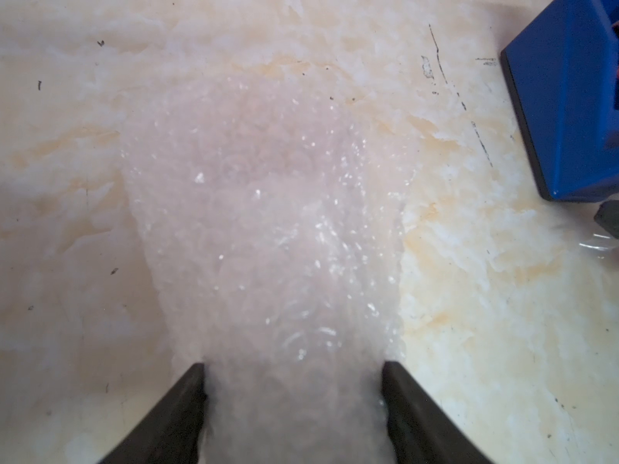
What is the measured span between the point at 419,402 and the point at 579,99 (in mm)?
262

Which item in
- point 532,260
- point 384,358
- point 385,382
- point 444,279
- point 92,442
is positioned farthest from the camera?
point 532,260

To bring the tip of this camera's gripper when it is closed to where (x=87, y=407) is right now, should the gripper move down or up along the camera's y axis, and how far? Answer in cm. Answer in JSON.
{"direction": "down", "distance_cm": 3.3}

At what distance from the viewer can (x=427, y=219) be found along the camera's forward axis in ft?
0.661

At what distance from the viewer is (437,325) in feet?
0.600

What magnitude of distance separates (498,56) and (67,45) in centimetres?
36.9

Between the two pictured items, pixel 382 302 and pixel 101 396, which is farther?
pixel 382 302

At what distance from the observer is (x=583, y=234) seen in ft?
0.781

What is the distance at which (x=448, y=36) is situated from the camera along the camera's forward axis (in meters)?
0.259

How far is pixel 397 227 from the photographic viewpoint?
0.193 m

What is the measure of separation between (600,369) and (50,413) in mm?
354

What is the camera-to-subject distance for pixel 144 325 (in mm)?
138

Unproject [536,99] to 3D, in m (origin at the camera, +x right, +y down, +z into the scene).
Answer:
(0.196, -0.109, 0.239)

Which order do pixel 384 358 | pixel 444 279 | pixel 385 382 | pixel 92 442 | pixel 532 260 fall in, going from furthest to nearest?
1. pixel 532 260
2. pixel 444 279
3. pixel 384 358
4. pixel 92 442
5. pixel 385 382

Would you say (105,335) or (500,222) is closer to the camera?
(105,335)

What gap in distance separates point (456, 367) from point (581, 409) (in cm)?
10.1

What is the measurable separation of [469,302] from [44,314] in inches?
10.26

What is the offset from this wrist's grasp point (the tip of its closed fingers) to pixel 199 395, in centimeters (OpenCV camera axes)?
(-3.3, 0.5, -0.6)

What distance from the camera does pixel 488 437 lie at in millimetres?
174

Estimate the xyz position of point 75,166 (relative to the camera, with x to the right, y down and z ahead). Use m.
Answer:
(-0.141, -0.037, 0.147)

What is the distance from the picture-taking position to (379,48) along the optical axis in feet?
0.762

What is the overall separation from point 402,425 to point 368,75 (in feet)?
0.746

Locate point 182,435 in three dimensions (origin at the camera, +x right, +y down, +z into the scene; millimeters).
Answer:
(-38, 57, 76)

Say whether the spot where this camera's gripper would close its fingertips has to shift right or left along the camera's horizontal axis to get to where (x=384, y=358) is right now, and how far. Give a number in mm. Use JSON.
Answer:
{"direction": "right", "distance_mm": 53}

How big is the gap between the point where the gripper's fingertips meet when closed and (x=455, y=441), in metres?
0.052

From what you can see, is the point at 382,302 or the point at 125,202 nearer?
the point at 125,202

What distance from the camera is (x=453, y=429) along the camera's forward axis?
6.7 cm
